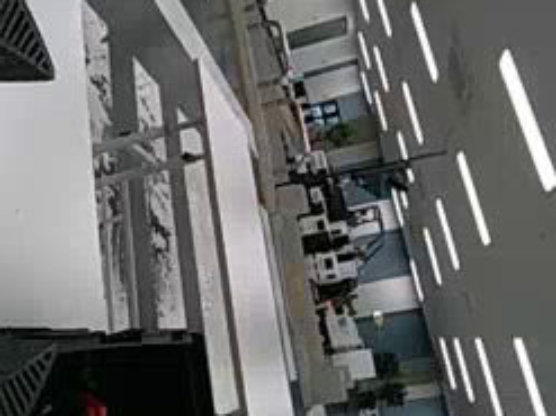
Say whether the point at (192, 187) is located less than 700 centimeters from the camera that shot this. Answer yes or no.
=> yes
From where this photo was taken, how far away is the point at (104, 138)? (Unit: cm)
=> approx. 235.5 centimeters
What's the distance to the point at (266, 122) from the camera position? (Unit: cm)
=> approx. 771.9 centimeters
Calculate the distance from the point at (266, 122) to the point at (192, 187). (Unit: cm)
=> approx. 425.7 centimeters
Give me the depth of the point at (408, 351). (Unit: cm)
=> approx. 1148.4 centimeters
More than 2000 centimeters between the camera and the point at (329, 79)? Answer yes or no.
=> no
